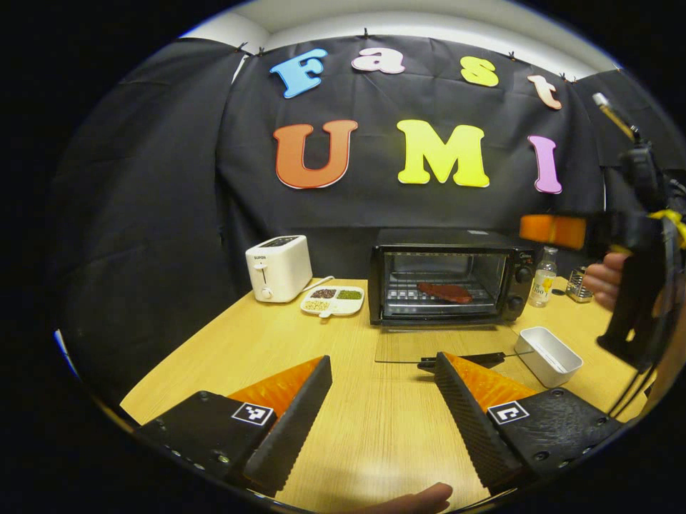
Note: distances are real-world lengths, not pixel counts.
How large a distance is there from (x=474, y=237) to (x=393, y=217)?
345 mm

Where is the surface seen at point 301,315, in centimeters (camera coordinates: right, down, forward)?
(-10.4, 15.9, 53.8)

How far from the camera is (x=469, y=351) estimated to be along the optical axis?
0.34 metres

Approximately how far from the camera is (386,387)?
0.29 metres

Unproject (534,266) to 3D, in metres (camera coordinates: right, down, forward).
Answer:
(0.379, 0.021, 0.337)

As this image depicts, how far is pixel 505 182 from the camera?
0.67 m

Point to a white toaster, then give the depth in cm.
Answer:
(279, 268), 57.1 cm

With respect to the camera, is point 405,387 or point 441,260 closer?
point 405,387

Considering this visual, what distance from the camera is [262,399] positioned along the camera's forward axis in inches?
3.39

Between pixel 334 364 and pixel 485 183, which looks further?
pixel 485 183

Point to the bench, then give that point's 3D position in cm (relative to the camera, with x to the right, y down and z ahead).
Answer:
(251, 343), at (-19.9, 19.9, 42.2)

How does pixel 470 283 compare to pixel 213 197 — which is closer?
pixel 470 283

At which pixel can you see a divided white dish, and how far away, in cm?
(331,299), 58.2 cm

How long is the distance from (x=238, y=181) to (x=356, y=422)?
93.7 cm

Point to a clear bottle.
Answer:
[542, 283]

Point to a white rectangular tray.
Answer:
(549, 355)

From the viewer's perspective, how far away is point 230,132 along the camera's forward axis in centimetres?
75.6

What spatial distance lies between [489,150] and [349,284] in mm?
790

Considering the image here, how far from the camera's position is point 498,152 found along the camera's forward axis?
25.97 inches

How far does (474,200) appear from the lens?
718 mm

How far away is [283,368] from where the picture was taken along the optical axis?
13.58 inches

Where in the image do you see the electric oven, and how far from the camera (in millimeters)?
[449, 275], 595 millimeters

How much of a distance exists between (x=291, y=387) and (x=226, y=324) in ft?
1.57
